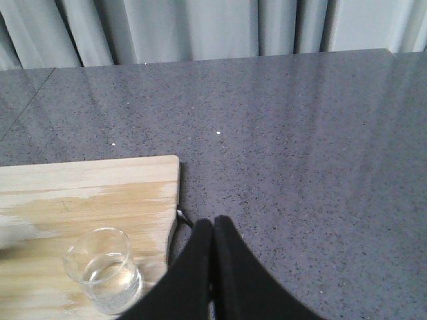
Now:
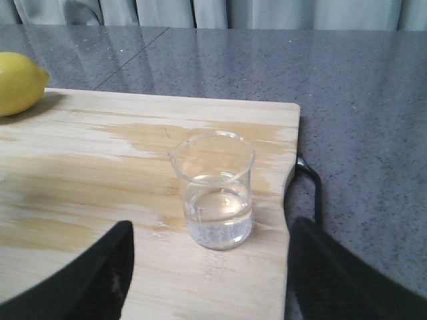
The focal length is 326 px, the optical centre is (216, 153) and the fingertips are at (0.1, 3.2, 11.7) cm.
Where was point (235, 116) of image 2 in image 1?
[125, 177]
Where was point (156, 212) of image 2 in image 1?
[64, 291]
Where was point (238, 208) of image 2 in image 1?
[129, 278]
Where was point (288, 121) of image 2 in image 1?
[169, 175]
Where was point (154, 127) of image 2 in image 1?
[52, 201]
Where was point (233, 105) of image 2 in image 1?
[122, 165]
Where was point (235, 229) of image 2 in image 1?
[129, 295]
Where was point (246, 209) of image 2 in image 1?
[134, 278]
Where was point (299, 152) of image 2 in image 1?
[181, 201]
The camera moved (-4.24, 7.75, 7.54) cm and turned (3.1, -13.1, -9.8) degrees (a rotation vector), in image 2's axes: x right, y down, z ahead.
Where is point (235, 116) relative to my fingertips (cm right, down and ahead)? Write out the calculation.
Same point in image 1: (125, 177)
Lens distortion: small
Without the rotation = (125, 177) rotated by (-3.1, 13.1, 9.8) degrees = (197, 184)
Shift in y = 184 - 116 = 68 px
Pixels from centre = 184 - 153 = 31 px
Depth = (focal length * move down - pixels from centre * move ahead) / shift = (326 * 7.75 - 31 * 7.54) / 68 = (2526.5 - 233.74) / 68 = 2292.76 / 68 = 33.7 cm
Right of the camera = (x - centre x) * depth / focal length = (235 - 216) * 33.7 / 326 = 2.0 cm
Down from the camera = (y - centre y) * depth / focal length = (116 - 153) * 33.7 / 326 = -3.8 cm
From the fingertips = (right, down, depth) - fingertips = (2.0, -3.8, 33.7) - (0.1, 3.2, 11.7) = (1.9, -7.0, 22.0) cm
Would the fingertips close on that exact spot? no
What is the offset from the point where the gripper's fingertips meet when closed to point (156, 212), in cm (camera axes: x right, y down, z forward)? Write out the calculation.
Same point in image 1: (64, 291)
Lens distortion: small
Without the rotation = (64, 291) rotated by (-3.1, 13.1, 9.8) degrees = (124, 280)
Shift in y = 280 - 212 = 68 px
Pixels from centre = 280 - 153 = 127 px
Depth = (focal length * move down - pixels from centre * move ahead) / shift = (326 * 7.75 - 127 * 7.54) / 68 = (2526.5 - 957.58) / 68 = 1568.92 / 68 = 23.1 cm
Right of the camera = (x - centre x) * depth / focal length = (156 - 216) * 23.1 / 326 = -4.3 cm
Down from the camera = (y - centre y) * depth / focal length = (212 - 153) * 23.1 / 326 = 4.2 cm
From the fingertips = (right, down, depth) - fingertips = (-4.3, 4.2, 23.1) - (0.1, 3.2, 11.7) = (-4.4, 1.0, 11.4) cm
Would the fingertips close on that exact spot? no
